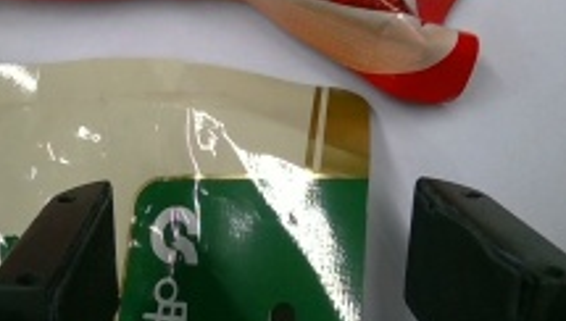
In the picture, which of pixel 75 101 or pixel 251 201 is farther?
pixel 75 101

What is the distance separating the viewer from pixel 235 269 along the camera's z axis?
104 millimetres

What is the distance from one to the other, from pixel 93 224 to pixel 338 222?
4.3 cm

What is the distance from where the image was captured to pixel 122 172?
0.120 meters

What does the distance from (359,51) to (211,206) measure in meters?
0.042

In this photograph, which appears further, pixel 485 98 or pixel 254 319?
pixel 485 98

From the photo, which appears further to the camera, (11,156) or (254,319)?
(11,156)

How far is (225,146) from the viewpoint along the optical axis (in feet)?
0.376

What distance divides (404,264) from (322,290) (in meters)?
0.022

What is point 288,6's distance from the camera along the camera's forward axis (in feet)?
0.383

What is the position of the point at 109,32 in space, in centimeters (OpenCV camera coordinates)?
(-4.3, -3.1, 13.8)

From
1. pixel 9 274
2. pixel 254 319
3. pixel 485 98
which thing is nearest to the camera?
pixel 9 274

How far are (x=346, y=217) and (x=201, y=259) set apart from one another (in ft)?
0.093

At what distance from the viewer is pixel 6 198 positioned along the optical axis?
0.125m

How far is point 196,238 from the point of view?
0.109 m

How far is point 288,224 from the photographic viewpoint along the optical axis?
0.104m

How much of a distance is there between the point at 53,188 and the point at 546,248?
0.323 feet

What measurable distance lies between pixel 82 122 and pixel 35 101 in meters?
0.015

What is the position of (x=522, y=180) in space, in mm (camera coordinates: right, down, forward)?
(45, 4, 115)

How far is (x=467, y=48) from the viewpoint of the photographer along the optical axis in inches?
4.43

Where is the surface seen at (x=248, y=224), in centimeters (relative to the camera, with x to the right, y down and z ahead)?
(-0.7, 1.2, 10.6)

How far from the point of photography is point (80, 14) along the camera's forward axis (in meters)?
0.141

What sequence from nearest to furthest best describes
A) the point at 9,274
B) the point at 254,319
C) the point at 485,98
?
the point at 9,274 → the point at 254,319 → the point at 485,98
